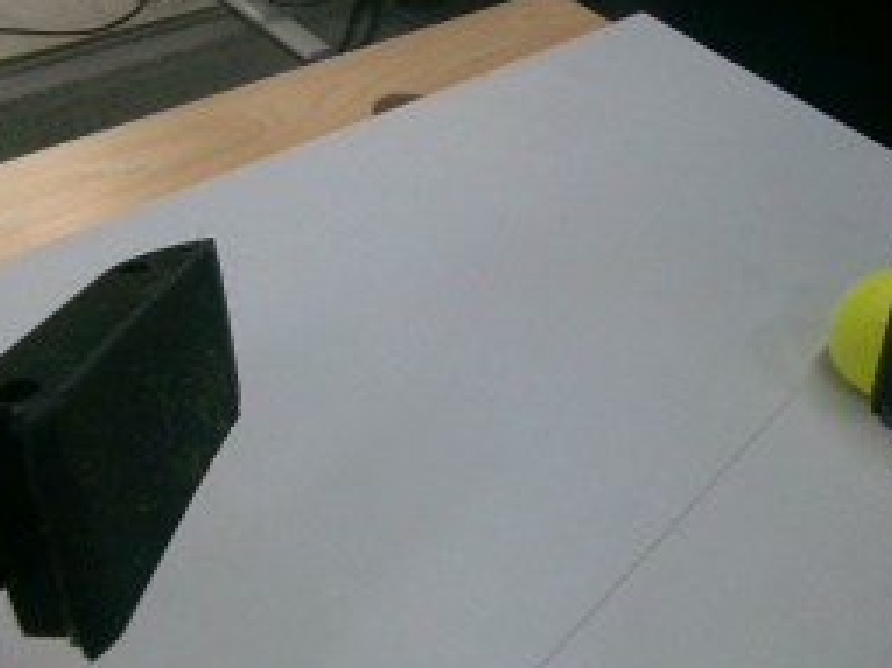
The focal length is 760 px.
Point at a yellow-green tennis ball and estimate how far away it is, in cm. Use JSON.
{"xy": [858, 313], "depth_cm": 36.0}
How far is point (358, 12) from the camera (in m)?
1.97
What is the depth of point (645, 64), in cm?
59.4
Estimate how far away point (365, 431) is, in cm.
32.2
